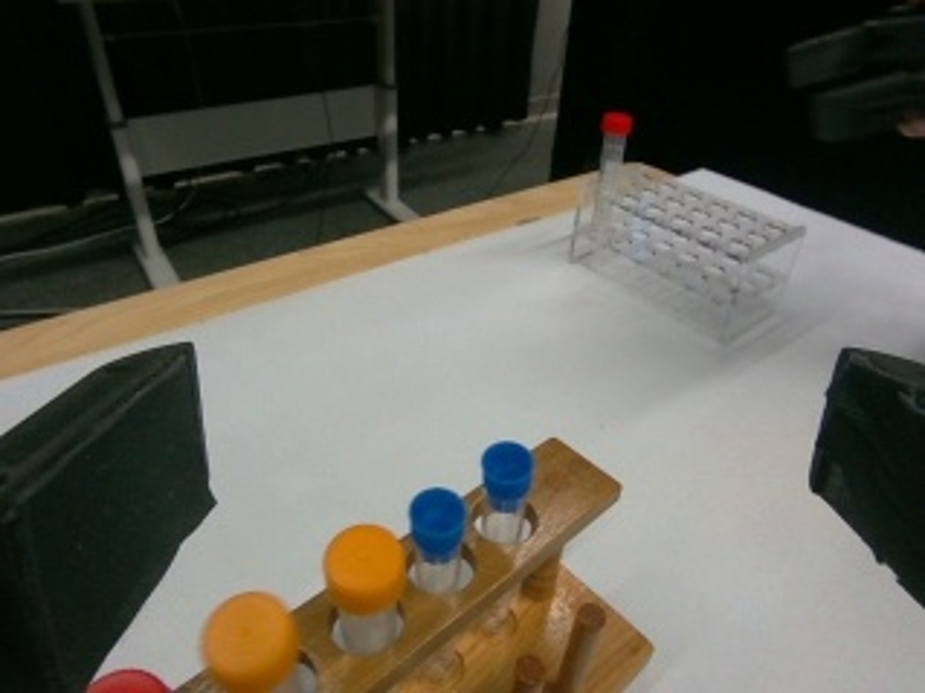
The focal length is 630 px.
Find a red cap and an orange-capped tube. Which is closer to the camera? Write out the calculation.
Red cap: pixel (619, 120), depth: about 48.1 cm
Orange-capped tube: pixel (366, 558), depth: about 16.0 cm
Depths: 16.0 < 48.1
Closer: orange-capped tube
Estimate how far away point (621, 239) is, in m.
0.51
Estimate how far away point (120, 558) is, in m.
0.07
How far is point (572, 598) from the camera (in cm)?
27.6
